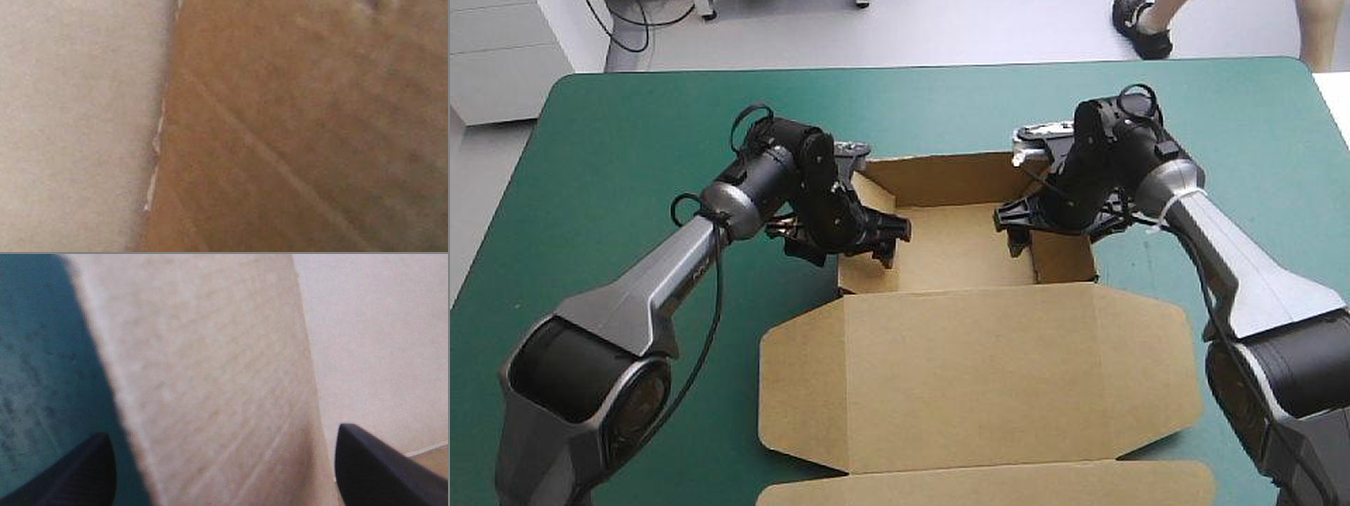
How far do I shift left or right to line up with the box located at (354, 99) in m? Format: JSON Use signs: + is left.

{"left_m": -0.026}

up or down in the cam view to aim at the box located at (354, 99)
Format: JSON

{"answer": "up"}

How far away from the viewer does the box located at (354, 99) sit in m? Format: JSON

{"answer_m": 0.096}

